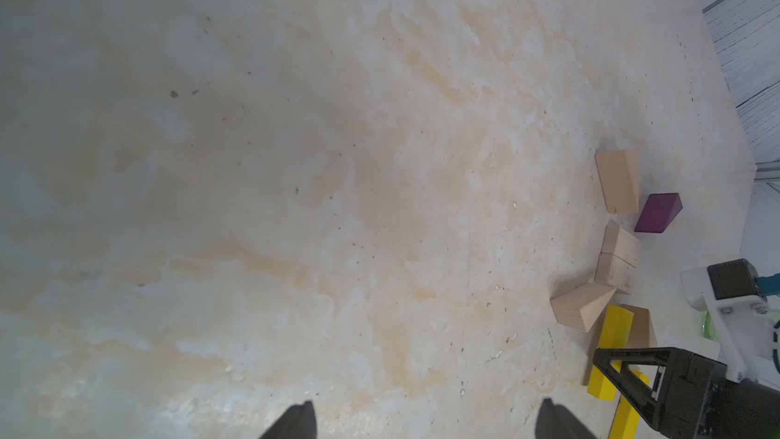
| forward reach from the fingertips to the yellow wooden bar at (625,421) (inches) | 6.7 |
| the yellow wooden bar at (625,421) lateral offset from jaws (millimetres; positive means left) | -247 |
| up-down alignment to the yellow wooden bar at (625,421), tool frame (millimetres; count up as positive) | -260 |
